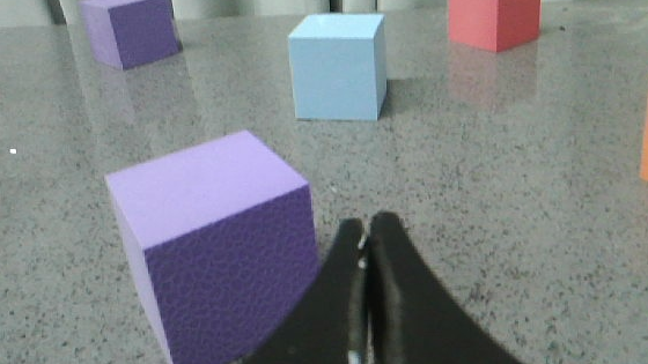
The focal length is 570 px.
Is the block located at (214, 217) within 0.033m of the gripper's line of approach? No.
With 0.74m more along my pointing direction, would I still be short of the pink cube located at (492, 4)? No.
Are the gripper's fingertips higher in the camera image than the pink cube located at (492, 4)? No.
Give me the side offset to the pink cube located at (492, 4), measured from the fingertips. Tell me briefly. 0.107m to the right or so.
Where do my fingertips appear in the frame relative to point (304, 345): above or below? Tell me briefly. In the frame, the fingertips are above point (304, 345).
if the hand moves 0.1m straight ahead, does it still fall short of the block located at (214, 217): No.
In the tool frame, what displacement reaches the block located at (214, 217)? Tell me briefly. It's 0.055m to the left, 0.034m down and 0.070m forward.
